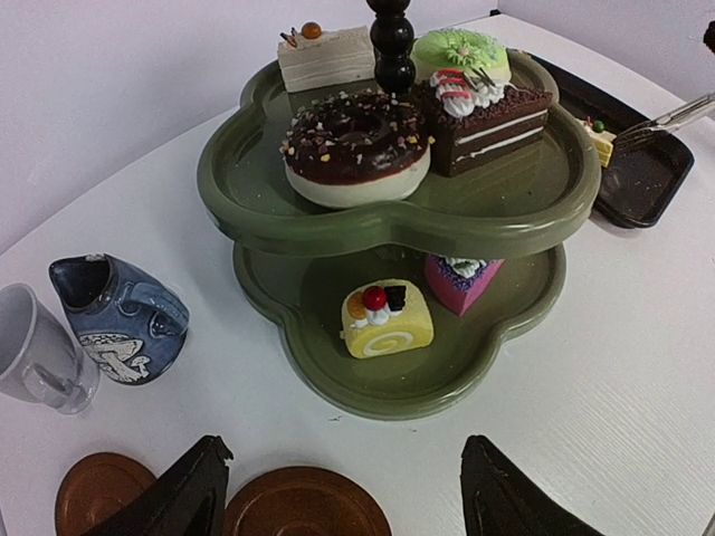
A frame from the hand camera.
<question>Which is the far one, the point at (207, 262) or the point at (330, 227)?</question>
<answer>the point at (207, 262)</answer>
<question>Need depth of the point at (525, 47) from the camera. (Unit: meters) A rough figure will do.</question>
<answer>0.58 m</answer>
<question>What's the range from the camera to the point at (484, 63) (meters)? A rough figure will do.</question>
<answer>0.20 m</answer>
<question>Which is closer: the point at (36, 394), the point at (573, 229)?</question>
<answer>the point at (573, 229)</answer>
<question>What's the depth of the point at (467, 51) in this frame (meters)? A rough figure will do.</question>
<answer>0.19 m</answer>
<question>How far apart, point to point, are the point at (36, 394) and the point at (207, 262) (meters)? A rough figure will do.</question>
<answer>0.19 m</answer>
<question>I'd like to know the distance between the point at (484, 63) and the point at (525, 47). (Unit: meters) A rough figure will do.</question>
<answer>0.53 m</answer>
